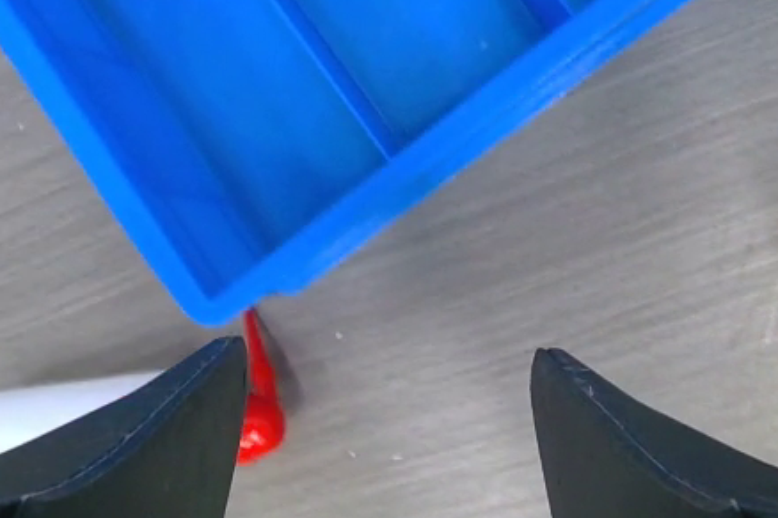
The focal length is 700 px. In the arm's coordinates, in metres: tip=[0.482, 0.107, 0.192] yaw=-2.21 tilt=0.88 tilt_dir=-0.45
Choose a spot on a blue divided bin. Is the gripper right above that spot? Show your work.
Blue divided bin: at (272, 47)
Going straight down, the gripper lands at: (476, 314)
Gap right in the image ≈ -0.095 m
Gap up in the image ≈ 0.123 m
Image right, in the arm's axes = (cos(yaw), sin(yaw)) = (cos(-2.21), sin(-2.21)) = (-0.597, -0.803)
Image up, in the arm's axes = (-sin(yaw), cos(yaw)) = (0.803, -0.597)
Move = gap right × image right + gap up × image up = -0.095 × (-0.597, -0.803) + 0.123 × (0.803, -0.597) = (0.155, 0.003) m
Goal = tip + move = (0.482, 0.107) + (0.155, 0.003) = (0.637, 0.110) m
Distance to move = √(0.155² + 0.003²) = 0.155 m
Lined up (within 0.02 m)? 0.155 ≥ 0.02, so no
